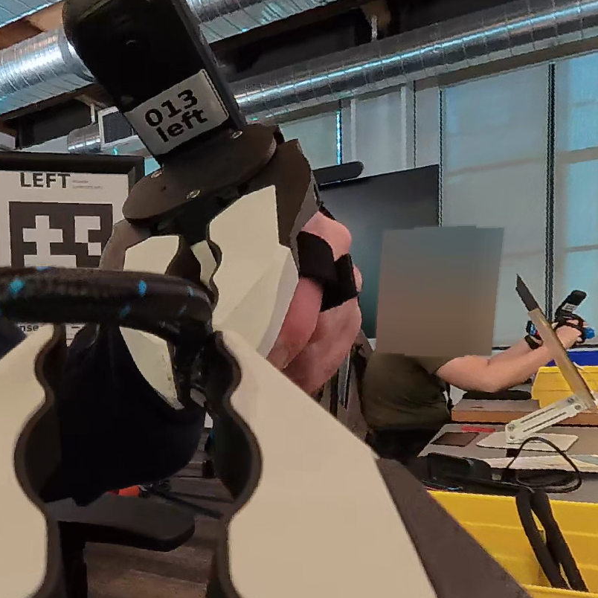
Is the spot at pixel (x=362, y=414) more remote from the camera than the spot at pixel (x=375, y=33)? Reply YES or NO.
NO
For the spot at pixel (x=311, y=533) and the spot at pixel (x=544, y=368), which is farther from the camera?
the spot at pixel (x=544, y=368)
Compared to the spot at pixel (x=140, y=275), how much farther from the lens is the spot at pixel (x=410, y=387)?
roughly 2.11 m
i need the depth for the spot at pixel (x=131, y=159)
roughly 0.89 m
